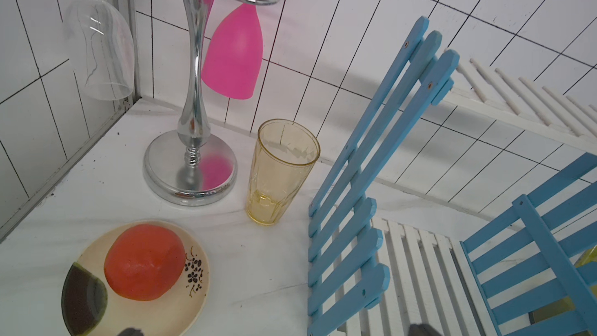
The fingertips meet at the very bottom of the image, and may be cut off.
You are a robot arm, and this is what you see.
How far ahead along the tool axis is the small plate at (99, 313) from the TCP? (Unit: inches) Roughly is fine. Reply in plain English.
Counting only the direction the gripper points, the small plate at (99, 313) is ahead of the jaw tips by 5 in.
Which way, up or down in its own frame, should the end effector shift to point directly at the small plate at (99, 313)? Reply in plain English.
In the gripper's own frame, pointing straight at the small plate at (99, 313) requires the gripper to move down.
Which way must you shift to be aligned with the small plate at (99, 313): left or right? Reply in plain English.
Measured against the claw, the small plate at (99, 313) lies left.
